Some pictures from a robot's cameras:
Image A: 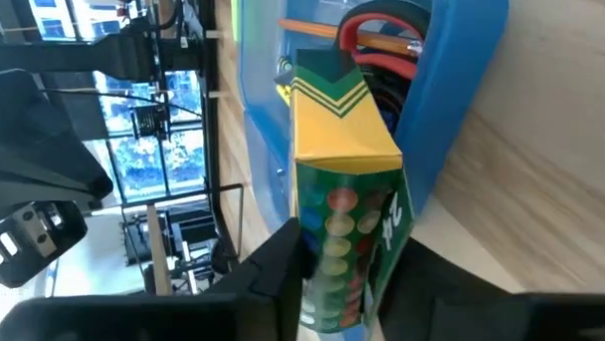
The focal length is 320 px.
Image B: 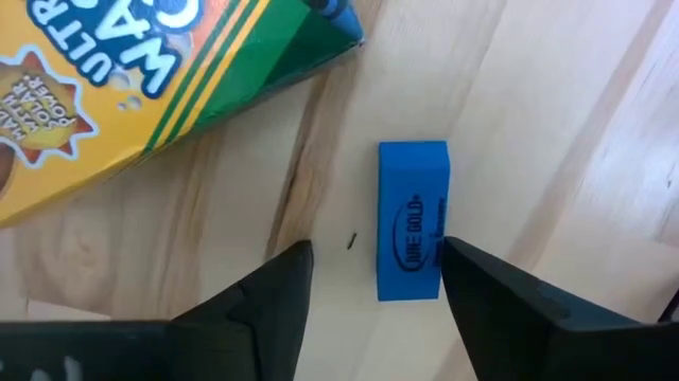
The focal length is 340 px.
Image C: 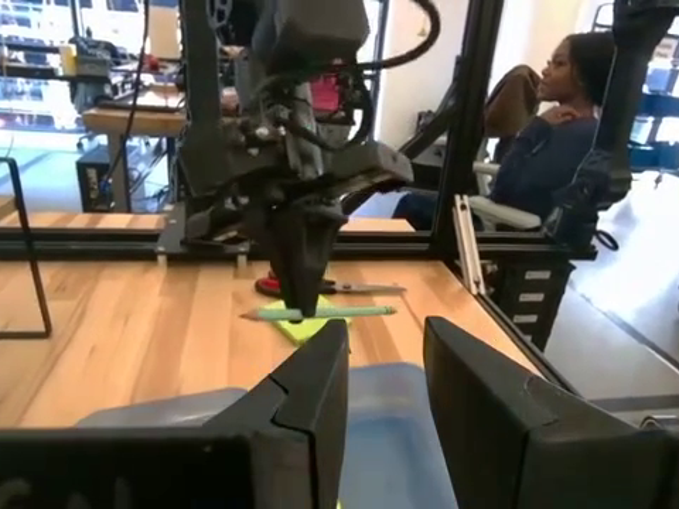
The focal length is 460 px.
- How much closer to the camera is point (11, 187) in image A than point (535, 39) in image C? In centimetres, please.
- 347.1 centimetres
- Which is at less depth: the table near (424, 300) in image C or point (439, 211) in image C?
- the table near (424, 300) in image C
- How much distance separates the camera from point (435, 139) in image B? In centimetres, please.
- 10.7 centimetres
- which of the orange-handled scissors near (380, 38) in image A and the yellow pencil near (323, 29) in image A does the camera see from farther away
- the yellow pencil
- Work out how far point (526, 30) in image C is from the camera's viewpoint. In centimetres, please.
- 359.8 centimetres
